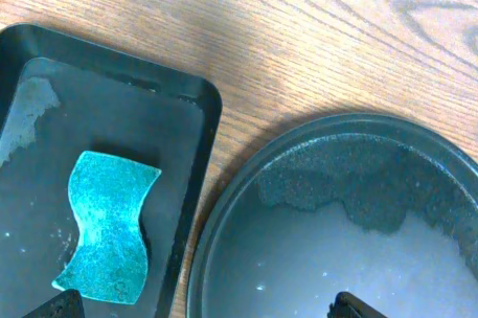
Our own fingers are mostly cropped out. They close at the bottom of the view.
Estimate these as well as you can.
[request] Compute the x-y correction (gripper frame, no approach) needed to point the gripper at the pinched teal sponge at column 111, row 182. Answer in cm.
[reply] left by 7.8 / down by 4.4
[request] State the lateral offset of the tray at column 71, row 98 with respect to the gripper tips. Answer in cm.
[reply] left by 12.3
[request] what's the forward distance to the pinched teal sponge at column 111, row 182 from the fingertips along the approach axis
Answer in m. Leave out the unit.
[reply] 0.179
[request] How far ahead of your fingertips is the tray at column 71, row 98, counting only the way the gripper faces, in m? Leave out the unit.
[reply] 0.241
